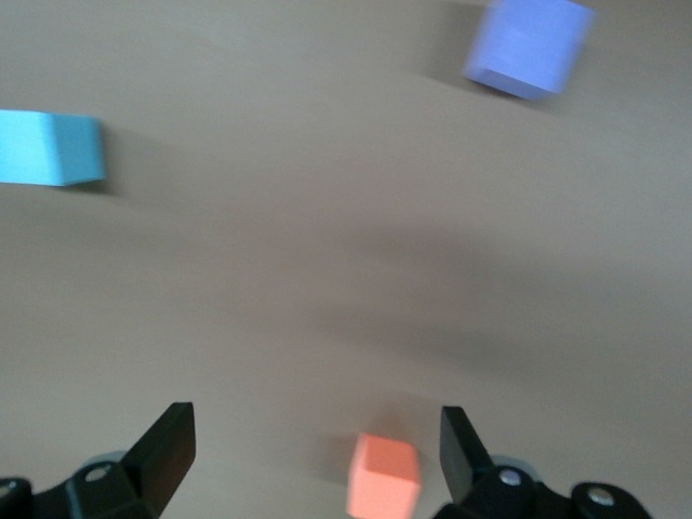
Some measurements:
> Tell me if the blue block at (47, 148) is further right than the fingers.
no
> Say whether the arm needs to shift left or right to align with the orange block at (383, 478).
right
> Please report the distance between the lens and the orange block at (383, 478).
approximately 436 mm
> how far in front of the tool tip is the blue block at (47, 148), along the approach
approximately 200 mm
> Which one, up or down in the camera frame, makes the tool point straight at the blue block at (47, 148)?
up
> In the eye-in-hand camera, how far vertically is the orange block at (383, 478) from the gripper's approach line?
198 mm down
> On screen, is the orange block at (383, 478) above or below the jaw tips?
below
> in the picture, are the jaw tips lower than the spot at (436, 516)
no
